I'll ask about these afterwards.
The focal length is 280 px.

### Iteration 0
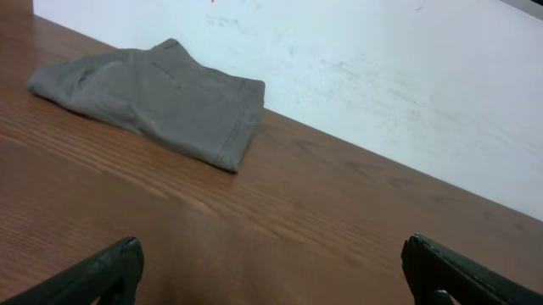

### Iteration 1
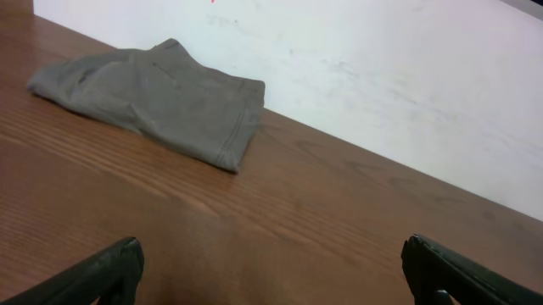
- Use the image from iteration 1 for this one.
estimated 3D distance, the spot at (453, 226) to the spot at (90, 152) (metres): 0.58
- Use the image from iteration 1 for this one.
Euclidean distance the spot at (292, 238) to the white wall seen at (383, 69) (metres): 0.39
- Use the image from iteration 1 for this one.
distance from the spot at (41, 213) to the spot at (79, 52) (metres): 0.38
